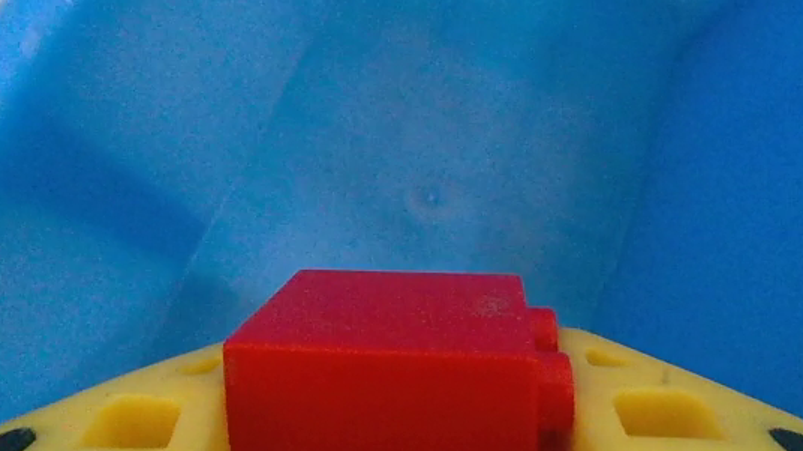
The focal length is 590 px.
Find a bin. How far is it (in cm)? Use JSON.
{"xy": [511, 83], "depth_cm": 21.2}
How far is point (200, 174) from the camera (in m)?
0.167
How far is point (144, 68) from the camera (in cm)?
12.0
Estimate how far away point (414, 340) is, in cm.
7.1
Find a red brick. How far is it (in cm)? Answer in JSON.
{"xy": [384, 384], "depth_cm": 6.8}
